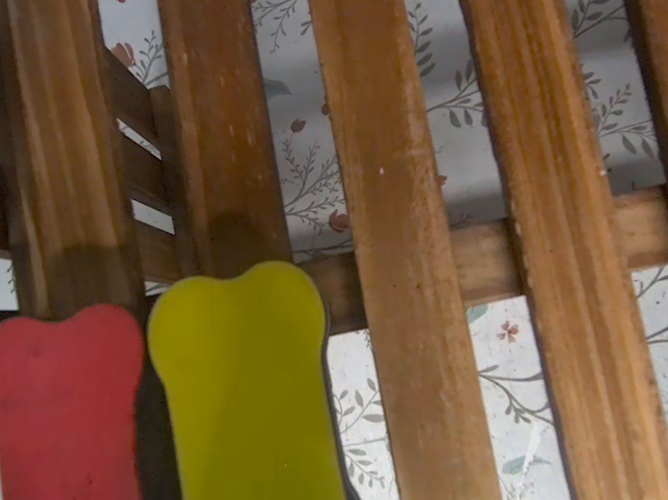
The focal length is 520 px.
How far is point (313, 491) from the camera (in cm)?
10.7
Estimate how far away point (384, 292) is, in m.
0.125
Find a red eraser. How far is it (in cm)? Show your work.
Location: (58, 370)
Edge pixels: (2, 491), (138, 477)
Apparent size = √((138 - 2)² + (491 - 477)²) = 137 px
Actual size ≈ 3.1 cm
Depth = focal length · actual size / apparent size = 520 · 3.1 / 137 = 11.8 cm
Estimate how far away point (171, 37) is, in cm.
13.3
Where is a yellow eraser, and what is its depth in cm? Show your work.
Location: (238, 334)
Edge pixels: (178, 461), (334, 434)
Apparent size = √((334 - 178)² + (461 - 434)²) = 158 px
Actual size ≈ 3.4 cm
Depth = focal length · actual size / apparent size = 520 · 3.4 / 158 = 11.2 cm
